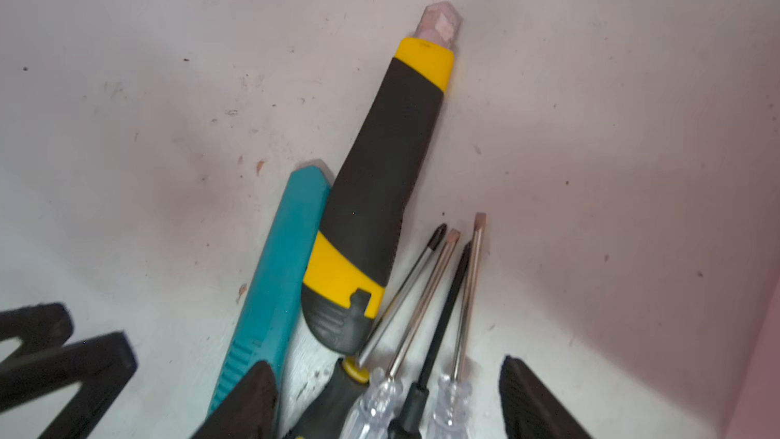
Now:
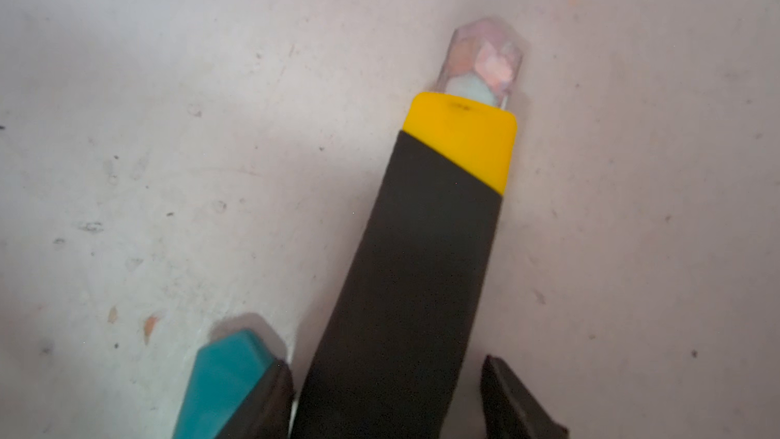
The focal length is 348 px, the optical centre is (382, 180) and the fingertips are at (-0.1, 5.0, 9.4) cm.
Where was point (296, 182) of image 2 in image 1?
[343, 87]
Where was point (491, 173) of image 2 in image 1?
[439, 80]
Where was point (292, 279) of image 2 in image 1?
[339, 140]
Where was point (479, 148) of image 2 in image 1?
[434, 67]
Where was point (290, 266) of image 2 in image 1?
[338, 133]
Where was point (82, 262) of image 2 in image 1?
[226, 131]
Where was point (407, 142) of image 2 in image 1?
[396, 63]
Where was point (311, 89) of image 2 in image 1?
[354, 36]
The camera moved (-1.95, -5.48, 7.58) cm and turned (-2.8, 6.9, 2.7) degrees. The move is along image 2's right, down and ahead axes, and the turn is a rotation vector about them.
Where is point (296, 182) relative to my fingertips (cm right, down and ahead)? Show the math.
Match in image 1: (343, 87)
Lens distortion: small, but non-square pixels can throw off triangulation
Depth ~ 10.5 cm
Right of the camera = (x - centre x) * depth / focal length = (296 - 382) * 10.5 / 348 = -2.6 cm
Down from the camera = (y - centre y) * depth / focal length = (182 - 180) * 10.5 / 348 = 0.1 cm
From the fingertips = (right, down, depth) - fingertips = (-2.6, 0.1, 10.5) - (-0.1, 5.0, 9.4) = (-2.5, -4.9, 1.1) cm
Between the fingers? no
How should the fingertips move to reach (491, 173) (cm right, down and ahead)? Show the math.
Match in image 1: (439, 80)
Lens distortion: small, but non-square pixels can throw off triangulation
Depth ~ 8.8 cm
Right of the camera = (x - centre x) * depth / focal length = (491 - 382) * 8.8 / 348 = 2.8 cm
Down from the camera = (y - centre y) * depth / focal length = (173 - 180) * 8.8 / 348 = -0.2 cm
From the fingertips = (right, down, depth) - fingertips = (2.8, -0.2, 8.8) - (-0.1, 5.0, 9.4) = (2.9, -5.2, -0.6) cm
Between the fingers? no
